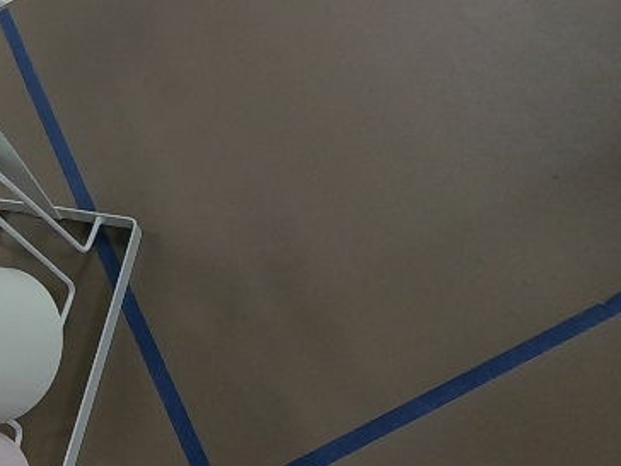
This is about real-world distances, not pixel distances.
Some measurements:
[request] Calculate the distance from the point at x=584, y=439 to the point at x=295, y=55.
[reply] 29.4 cm
[request] Can you tell how far the point at x=321, y=227 is from the camera?
[reply] 48.2 cm
[request] quick q: the point at x=500, y=226 under 81 cm from the cam?
[reply] yep
[request] Please identify which of the point at x=522, y=188 and the point at x=584, y=439 is nearest the camera.
[reply] the point at x=584, y=439
[request] By how much does the camera's distance to the point at x=295, y=55 exceed its distance to the point at x=319, y=376?
[reply] 9.6 cm
[request] Find the depth of the point at x=517, y=357.
[reply] 44.2 cm
